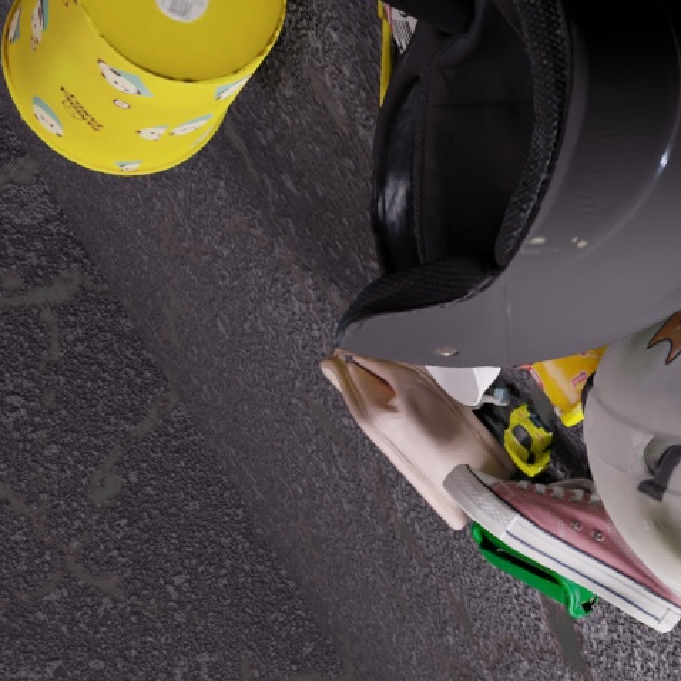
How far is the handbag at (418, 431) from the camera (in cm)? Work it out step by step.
Endpoints: (325, 358), (471, 520)
Actual span ≈ 22.5 cm
Span in pixels = √((471 - 325)² + (520 - 358)²) = 218 px
Focal length ≈ 1310 px
Distance from the camera = focal length · actual span / span in pixels = 1310 · 22.5 / 218 = 135.2 cm
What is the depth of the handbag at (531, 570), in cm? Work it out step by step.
Endpoints: (469, 531), (592, 611)
Actual span ≈ 14.3 cm
Span in pixels = √((592 - 469)² + (611 - 531)²) = 147 px
Distance from the camera = focal length · actual span / span in pixels = 1310 · 14.3 / 147 = 127.4 cm
